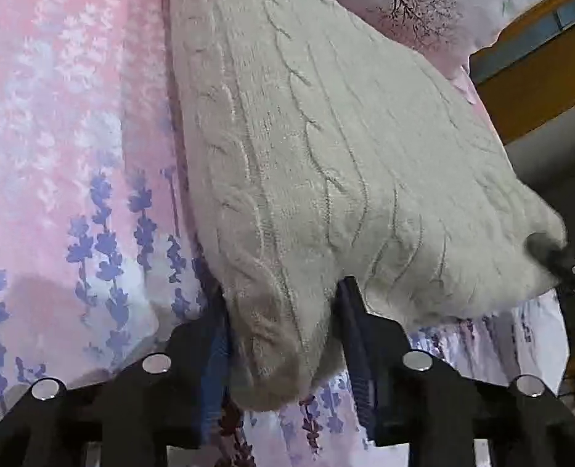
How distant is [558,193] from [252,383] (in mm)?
4148

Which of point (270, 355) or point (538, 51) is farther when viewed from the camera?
point (538, 51)

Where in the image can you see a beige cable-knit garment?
(321,140)

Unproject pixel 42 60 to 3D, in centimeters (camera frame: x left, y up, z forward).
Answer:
(9.1, 6.1, 10.8)

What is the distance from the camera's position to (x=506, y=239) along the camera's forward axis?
0.663 feet

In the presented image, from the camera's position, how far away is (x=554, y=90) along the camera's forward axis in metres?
1.229

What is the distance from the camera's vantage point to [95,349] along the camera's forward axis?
0.312 ft

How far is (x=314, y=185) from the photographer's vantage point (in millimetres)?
115

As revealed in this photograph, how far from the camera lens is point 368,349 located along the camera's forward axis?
86mm

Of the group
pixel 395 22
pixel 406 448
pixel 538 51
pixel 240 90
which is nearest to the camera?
pixel 240 90

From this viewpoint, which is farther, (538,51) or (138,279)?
(538,51)

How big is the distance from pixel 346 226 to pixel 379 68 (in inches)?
4.66

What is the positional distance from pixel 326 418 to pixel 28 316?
11.8cm

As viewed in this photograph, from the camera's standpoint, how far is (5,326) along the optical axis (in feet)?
0.260

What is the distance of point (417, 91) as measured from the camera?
21.3 cm

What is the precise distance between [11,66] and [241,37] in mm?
87

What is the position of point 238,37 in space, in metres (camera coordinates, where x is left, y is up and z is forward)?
(0.018, 0.072, 0.126)

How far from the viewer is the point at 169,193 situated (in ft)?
0.426
